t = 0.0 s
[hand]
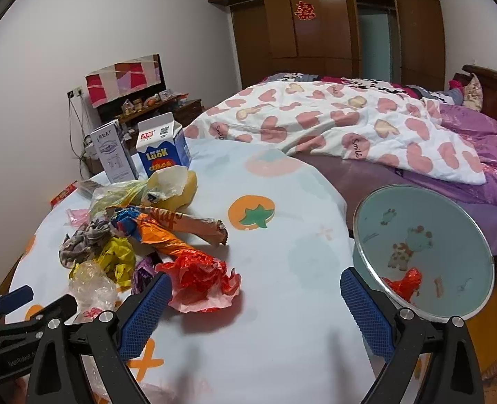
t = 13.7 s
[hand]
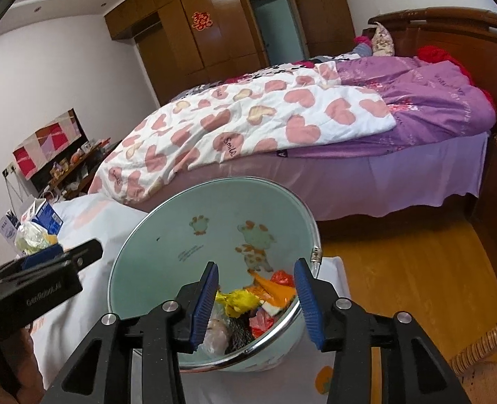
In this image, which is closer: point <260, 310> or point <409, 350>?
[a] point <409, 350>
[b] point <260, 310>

a

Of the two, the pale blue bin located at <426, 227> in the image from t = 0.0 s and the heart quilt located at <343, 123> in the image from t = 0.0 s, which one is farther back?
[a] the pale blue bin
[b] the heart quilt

b

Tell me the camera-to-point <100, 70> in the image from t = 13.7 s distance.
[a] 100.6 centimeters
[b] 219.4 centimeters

b

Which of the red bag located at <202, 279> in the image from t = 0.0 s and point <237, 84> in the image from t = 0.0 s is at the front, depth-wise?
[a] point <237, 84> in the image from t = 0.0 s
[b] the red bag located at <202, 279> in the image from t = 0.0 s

b

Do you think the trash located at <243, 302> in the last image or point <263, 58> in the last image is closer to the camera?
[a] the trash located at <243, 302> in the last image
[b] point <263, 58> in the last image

a

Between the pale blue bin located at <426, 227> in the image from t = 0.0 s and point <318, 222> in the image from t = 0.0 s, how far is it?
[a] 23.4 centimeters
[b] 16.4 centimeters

a

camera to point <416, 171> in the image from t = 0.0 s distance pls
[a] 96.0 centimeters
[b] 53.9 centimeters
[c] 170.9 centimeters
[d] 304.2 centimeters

b

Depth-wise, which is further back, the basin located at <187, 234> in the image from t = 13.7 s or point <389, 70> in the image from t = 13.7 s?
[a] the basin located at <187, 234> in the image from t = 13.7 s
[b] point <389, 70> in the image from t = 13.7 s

b

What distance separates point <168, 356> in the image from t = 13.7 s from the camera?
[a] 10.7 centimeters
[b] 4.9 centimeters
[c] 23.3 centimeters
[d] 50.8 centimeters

b

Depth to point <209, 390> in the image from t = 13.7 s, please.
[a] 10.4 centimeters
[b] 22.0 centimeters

b

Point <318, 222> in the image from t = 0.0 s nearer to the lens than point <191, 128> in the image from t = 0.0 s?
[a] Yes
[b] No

a

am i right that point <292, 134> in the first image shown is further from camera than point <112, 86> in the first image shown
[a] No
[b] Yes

a

